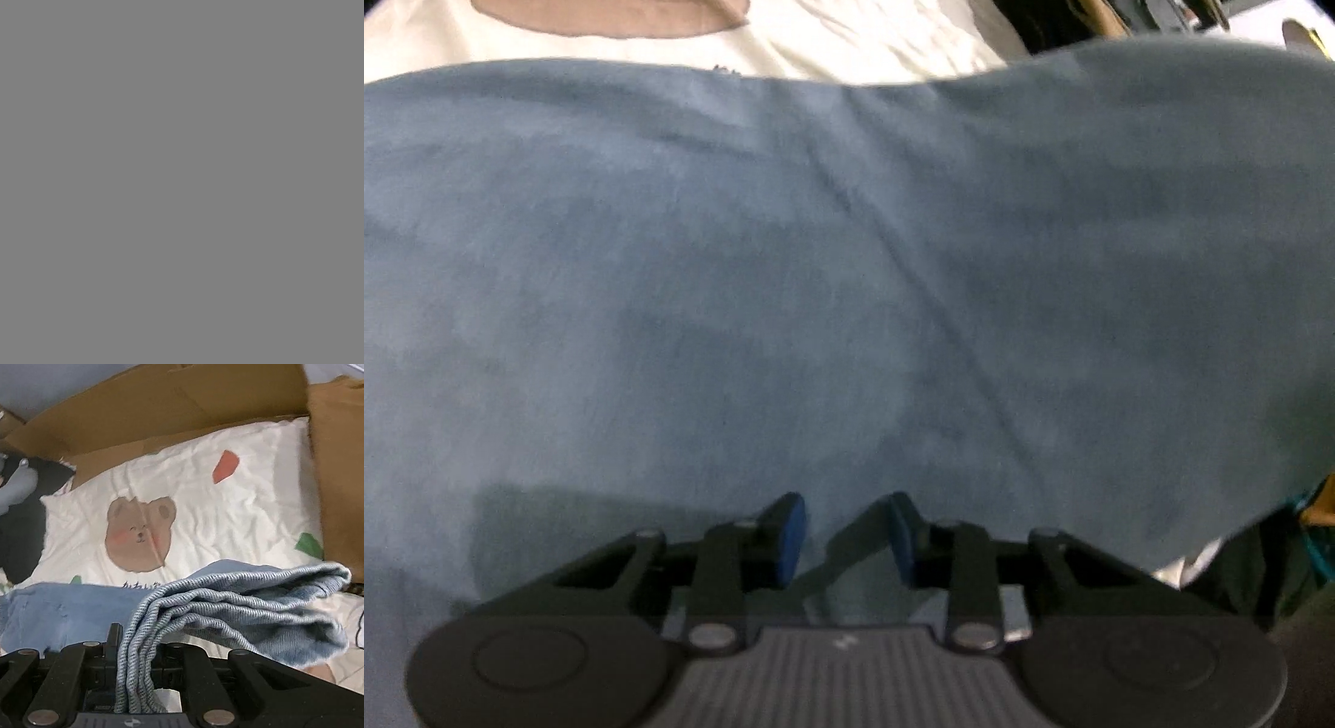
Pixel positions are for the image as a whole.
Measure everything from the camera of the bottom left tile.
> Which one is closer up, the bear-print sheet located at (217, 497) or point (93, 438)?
bear-print sheet located at (217, 497)
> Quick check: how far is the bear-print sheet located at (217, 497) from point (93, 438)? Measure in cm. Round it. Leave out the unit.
45
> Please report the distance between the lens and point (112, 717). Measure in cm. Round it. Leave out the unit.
5
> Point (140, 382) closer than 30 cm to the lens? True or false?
false
